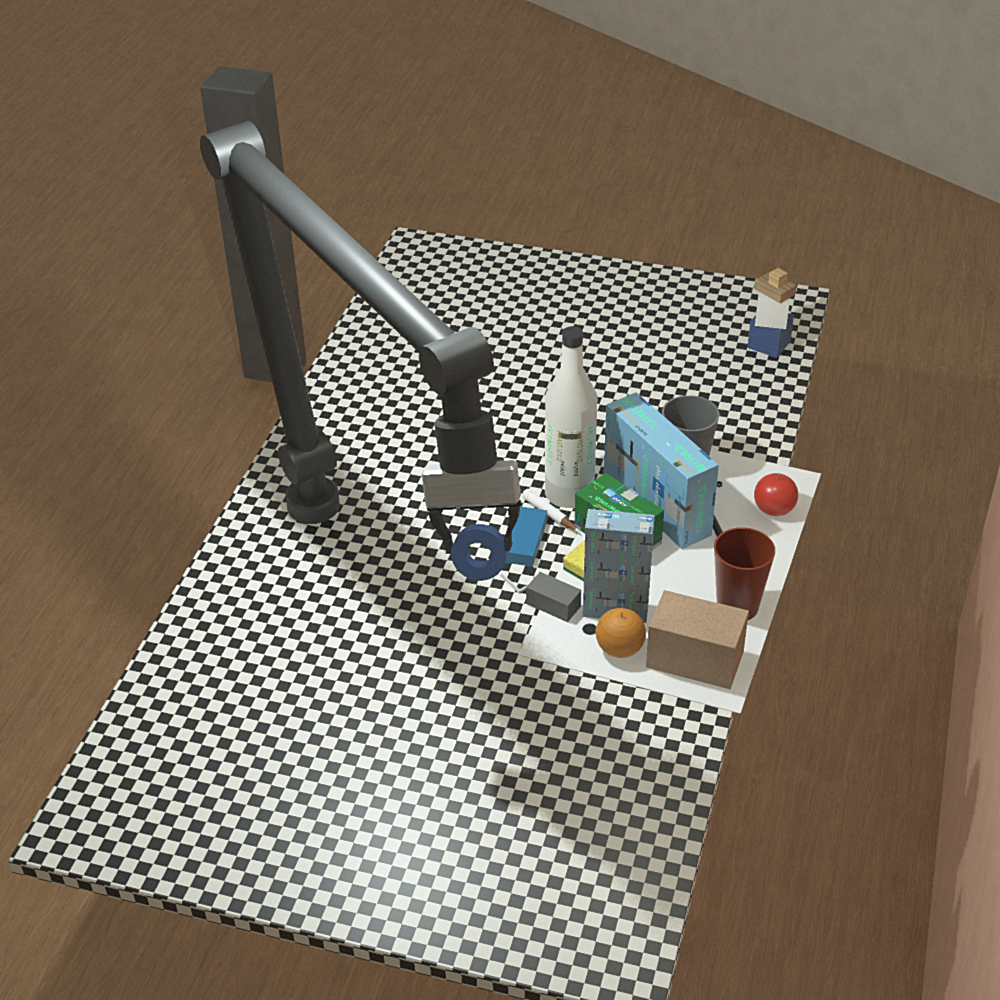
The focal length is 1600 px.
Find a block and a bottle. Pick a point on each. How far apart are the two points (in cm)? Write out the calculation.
Block: pixel (553, 596), depth ~ 224.0 cm
Bottle: pixel (570, 425), depth ~ 232.1 cm
Offset in the image plane ~ 24.5 cm
Depth offset = 232.1 - 224.0 = 8.1 cm
Straight-line distance = sqrt(offset in the image plane**2 + depth offset**2) = sqrt(24.5**2 + 8.1**2) = 25.8 cm
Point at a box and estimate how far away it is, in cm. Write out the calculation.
Location: (661, 467)
Edge pixels: (606, 414), (712, 520)
Span in pixels = sqrt((712 - 606)**2 + (520 - 414)**2) = 150 px
True span ~ 22.6 cm
Distance = focal length * true span / span in pixels = 1600 * 22.6 / 150 = 241.1 cm
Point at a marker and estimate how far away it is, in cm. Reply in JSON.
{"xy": [549, 508], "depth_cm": 240.4}
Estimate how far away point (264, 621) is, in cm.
226.1
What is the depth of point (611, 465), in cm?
244.8
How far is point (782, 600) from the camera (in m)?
3.369
